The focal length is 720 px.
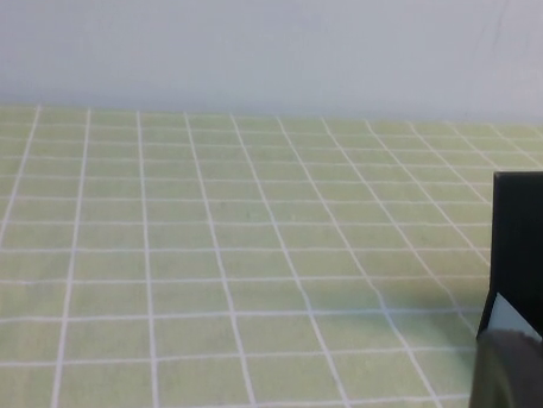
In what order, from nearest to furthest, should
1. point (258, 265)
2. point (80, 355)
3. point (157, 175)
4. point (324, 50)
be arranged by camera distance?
1. point (80, 355)
2. point (258, 265)
3. point (157, 175)
4. point (324, 50)

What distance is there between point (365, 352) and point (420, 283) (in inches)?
3.74

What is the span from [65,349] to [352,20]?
472 mm

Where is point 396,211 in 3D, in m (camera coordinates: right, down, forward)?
(0.103, 0.006, 0.597)

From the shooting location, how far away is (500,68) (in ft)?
2.594

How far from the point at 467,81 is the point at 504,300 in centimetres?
43.9

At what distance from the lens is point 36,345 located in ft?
1.322

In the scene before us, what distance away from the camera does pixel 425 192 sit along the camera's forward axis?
636 mm

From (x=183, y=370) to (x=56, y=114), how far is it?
1.305 ft

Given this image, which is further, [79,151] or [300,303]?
[79,151]

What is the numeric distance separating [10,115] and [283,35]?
0.918ft

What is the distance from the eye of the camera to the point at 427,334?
1.460 feet

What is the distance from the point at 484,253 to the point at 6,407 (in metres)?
0.355

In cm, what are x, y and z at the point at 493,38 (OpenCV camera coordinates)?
(23.4, -17.4, 77.3)

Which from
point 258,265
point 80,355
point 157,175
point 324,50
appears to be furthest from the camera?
point 324,50

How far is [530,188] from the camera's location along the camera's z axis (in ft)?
1.350

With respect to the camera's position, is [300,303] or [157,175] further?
[157,175]

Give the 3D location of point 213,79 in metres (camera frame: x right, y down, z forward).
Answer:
(-0.060, -0.128, 0.742)

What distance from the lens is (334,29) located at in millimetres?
738

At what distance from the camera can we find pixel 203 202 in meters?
0.576

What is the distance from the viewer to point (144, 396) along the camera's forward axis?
374 mm

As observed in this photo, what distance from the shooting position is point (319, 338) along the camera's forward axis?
432 millimetres

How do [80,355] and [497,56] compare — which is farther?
[497,56]
